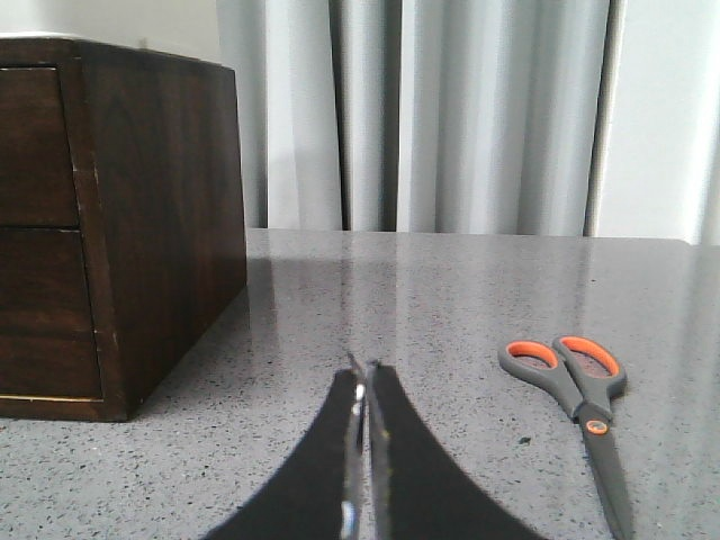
**Question:** I'd like the distance from the camera to the dark wood cabinet at (158,215). Report lengths in centimetres.
**Answer:** About 34.6 cm.

**Question:** The spot at pixel (412,23) and the dark wood cabinet at (158,215): distance? Report lengths in centimetres.
**Answer:** About 45.6 cm.

**Question:** Distance, the spot at pixel (594,467) to the spot at pixel (488,71)? Report lengths in centimetres.
**Answer:** About 53.6 cm.

**Question:** Find the distance between the spot at pixel (594,467) and the camera. Report lengths in centimetres.
**Answer:** About 27.5 cm.

**Question:** Now find how far the spot at pixel (425,374) is from the spot at pixel (250,134). Report lengths in centimetres.
**Answer:** About 51.3 cm.

**Question:** Could you tell me how far apart the spot at pixel (332,327) and the spot at pixel (199,219) really are? Report lengths in centimetres.
**Answer:** About 13.4 cm.

